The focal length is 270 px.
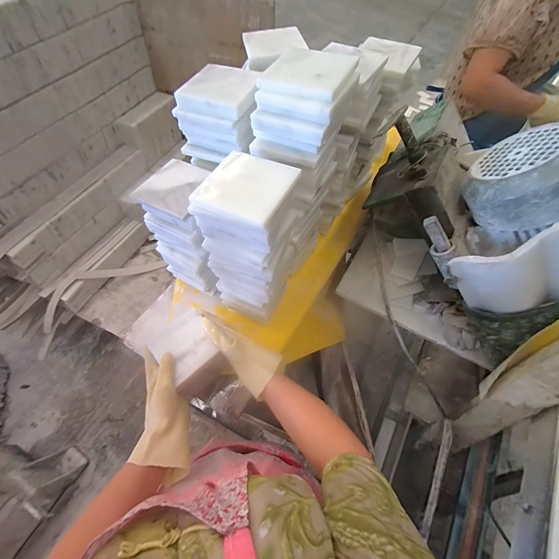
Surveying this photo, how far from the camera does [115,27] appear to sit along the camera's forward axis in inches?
43.80

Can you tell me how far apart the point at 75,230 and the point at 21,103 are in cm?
46.3

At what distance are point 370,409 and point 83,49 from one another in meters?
1.897

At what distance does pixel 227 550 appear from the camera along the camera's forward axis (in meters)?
0.196

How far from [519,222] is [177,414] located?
58.0 centimetres

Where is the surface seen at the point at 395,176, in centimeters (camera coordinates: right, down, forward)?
(22.5, -19.9, 51.9)

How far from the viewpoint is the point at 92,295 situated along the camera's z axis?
121.8cm

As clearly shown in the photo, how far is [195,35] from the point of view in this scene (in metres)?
1.128

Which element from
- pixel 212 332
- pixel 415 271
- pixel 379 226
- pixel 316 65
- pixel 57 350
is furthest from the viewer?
pixel 57 350

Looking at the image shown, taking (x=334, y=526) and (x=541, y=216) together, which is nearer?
(x=334, y=526)

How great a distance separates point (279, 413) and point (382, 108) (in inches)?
22.06

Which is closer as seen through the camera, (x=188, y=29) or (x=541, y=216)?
(x=541, y=216)

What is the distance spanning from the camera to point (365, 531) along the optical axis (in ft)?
0.694

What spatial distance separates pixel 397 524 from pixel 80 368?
1567mm

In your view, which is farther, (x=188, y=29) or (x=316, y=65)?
(x=188, y=29)

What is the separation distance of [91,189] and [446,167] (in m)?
1.332

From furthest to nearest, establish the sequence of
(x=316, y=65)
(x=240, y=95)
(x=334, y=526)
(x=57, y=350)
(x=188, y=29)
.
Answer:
(x=57, y=350) > (x=188, y=29) > (x=240, y=95) > (x=316, y=65) > (x=334, y=526)

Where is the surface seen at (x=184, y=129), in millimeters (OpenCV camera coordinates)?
(-149, -235, 422)

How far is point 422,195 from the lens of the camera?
0.445 m

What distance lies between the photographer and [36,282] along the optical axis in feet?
3.611

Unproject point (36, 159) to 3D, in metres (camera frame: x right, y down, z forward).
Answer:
(-0.941, -0.467, 1.041)

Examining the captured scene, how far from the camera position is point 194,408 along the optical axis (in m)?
1.183

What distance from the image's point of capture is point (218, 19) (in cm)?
103.3
